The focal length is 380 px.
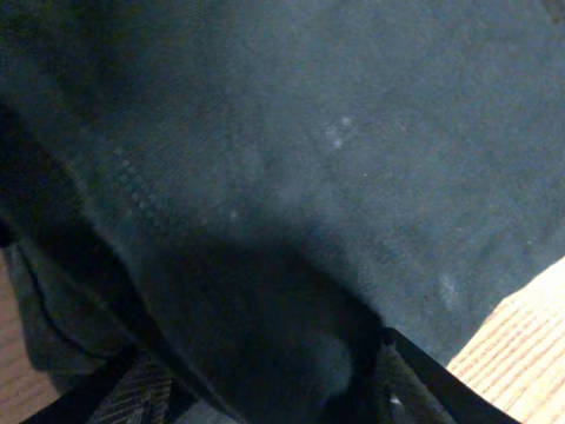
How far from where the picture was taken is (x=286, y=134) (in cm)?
12.3

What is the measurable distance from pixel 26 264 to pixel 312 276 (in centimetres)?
8.0

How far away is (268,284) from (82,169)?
0.059 meters

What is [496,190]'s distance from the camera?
0.508 ft

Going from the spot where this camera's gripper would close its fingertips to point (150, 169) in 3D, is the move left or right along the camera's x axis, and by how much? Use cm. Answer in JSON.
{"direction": "left", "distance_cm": 3.2}

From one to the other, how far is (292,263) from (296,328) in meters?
0.019

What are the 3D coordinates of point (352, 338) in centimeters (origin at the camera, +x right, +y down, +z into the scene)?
(2.1, 3.8, 11.5)

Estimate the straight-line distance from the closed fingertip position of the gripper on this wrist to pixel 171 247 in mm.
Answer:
36

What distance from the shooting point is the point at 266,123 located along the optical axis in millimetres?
120

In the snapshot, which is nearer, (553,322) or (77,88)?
(77,88)

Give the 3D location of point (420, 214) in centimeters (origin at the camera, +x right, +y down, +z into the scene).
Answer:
(5.0, 0.1, 14.0)

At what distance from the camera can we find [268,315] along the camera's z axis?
109 mm

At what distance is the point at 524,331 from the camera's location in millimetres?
168

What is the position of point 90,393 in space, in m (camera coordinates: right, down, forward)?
(-0.032, 0.030, 0.061)

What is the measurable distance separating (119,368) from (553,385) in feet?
0.603

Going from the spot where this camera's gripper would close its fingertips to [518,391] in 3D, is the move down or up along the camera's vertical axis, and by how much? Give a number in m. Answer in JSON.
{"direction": "down", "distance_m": 0.041}

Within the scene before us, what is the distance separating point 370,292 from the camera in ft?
0.406

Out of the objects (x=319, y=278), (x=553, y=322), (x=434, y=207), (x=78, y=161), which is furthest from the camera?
(x=553, y=322)

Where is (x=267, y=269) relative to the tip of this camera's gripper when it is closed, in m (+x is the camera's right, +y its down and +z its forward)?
(0.000, -0.017, 0.018)

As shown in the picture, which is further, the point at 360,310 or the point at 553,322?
the point at 553,322

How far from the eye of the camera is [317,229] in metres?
0.121

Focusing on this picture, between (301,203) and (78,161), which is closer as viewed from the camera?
(78,161)

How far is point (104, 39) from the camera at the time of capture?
0.102 metres

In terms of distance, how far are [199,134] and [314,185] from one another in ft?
0.129

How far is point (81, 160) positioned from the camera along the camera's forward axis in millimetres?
96

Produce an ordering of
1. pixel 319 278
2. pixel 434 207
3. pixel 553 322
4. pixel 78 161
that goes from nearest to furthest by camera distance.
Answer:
pixel 78 161 < pixel 319 278 < pixel 434 207 < pixel 553 322
